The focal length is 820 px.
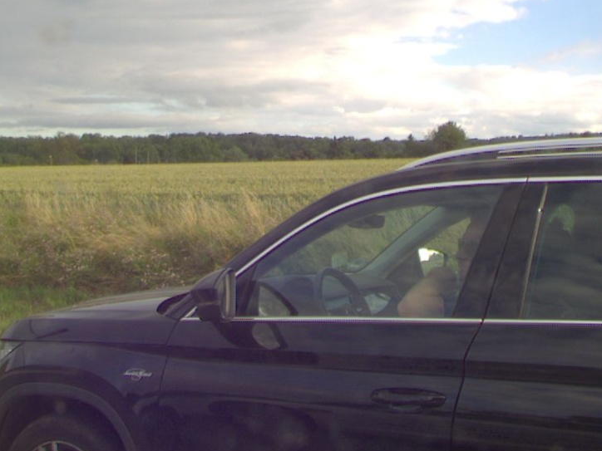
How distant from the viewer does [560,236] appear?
2400 mm

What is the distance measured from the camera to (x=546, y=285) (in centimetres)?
235

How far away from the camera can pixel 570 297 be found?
233cm

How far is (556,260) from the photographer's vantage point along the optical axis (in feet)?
7.26

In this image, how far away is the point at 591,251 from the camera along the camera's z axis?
2361 millimetres

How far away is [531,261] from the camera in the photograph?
243 centimetres

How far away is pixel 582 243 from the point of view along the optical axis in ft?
7.96

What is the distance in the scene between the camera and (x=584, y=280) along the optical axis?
245 centimetres
